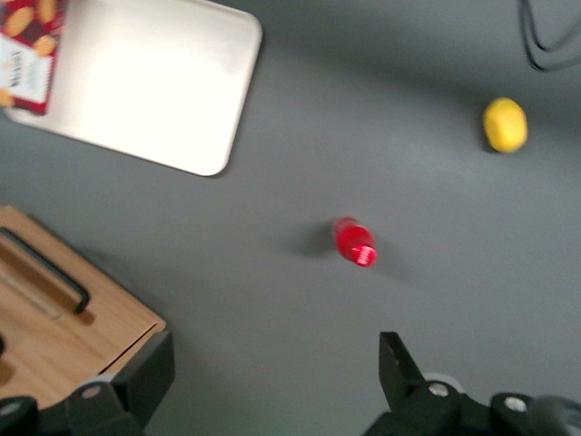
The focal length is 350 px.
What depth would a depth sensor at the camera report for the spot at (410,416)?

Approximately 8.0 centimeters.

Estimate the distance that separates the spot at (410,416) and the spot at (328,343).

Approximately 57.7 centimeters.

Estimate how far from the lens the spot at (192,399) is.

Approximately 64.3 centimeters.

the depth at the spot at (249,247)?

Approximately 60.9 centimeters.

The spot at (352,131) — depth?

Approximately 58.3 centimeters.

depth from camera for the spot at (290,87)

Approximately 57.6 centimeters.

